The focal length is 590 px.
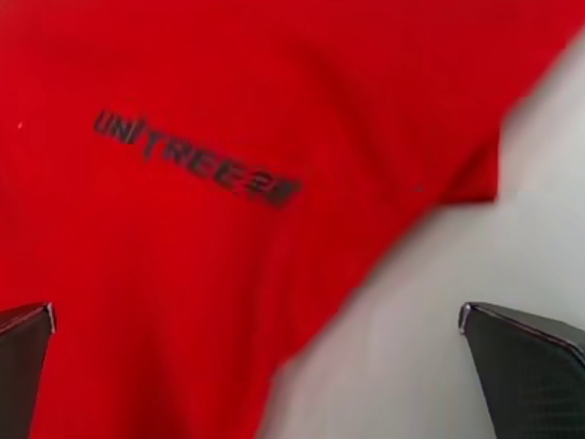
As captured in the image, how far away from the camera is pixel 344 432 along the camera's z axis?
0.108m

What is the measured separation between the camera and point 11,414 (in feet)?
0.244

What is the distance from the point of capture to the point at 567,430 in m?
0.074

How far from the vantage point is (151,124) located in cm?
15.3

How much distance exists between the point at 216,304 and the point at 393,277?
3.8 centimetres

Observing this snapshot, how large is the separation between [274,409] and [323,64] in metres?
0.071

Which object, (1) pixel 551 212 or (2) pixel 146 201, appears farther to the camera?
(2) pixel 146 201

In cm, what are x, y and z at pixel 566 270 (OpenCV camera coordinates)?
(4.4, 0.8, 9.9)

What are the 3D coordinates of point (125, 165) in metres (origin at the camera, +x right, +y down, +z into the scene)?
(-0.045, -0.014, 0.154)

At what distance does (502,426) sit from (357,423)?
0.026 m

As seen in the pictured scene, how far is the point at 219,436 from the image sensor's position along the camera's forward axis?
11.7 centimetres

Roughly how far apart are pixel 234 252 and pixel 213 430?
3.8 centimetres

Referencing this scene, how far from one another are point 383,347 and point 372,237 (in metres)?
0.021

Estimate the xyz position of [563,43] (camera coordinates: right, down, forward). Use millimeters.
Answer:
(48, -31, 111)

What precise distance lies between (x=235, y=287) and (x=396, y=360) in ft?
0.120

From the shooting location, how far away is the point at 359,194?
11.7cm

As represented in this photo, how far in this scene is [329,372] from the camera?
0.112 metres

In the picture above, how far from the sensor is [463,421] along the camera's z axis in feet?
0.322

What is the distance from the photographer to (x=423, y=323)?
107mm

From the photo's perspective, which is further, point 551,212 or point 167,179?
point 167,179
